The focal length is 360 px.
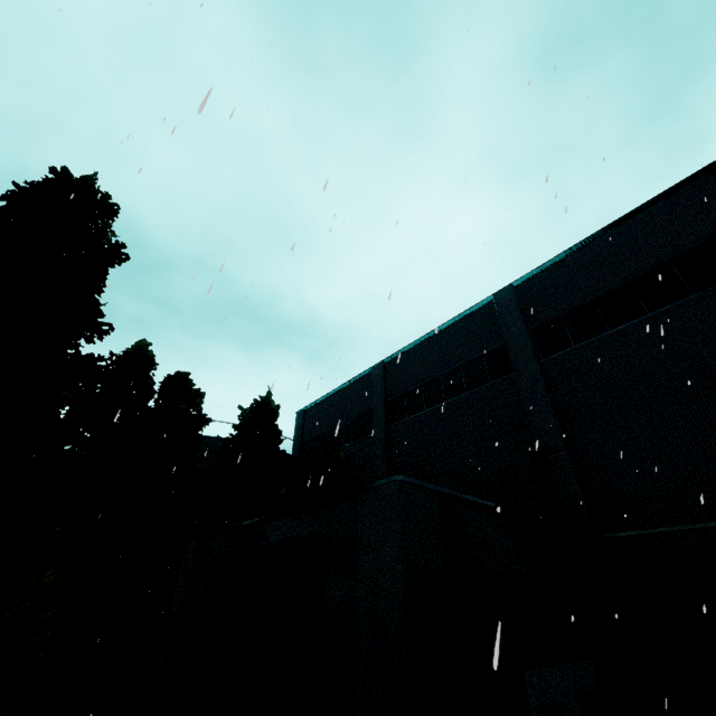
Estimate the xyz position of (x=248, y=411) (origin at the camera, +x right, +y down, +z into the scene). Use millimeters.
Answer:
(-5113, 2491, 16781)

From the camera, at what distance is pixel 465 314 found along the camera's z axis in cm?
1727

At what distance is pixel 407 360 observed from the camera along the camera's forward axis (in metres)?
19.2

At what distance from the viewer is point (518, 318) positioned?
48.2 feet

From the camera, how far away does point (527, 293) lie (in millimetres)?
15078

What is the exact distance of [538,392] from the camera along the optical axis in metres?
12.8

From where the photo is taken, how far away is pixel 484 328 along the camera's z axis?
16.1 m

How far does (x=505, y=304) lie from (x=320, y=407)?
44.9 feet

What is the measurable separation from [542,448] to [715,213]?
8.93m

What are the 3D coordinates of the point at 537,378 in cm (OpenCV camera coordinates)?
(654, 75, 1305)

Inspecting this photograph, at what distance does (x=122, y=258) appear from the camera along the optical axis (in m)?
10.2

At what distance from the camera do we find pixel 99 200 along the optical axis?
389 inches

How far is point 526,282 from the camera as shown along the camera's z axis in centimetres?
1534

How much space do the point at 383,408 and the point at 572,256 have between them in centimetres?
1088

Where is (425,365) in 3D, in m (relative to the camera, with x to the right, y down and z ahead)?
(3.41, 0.37, 18.06)

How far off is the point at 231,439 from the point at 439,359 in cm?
1037
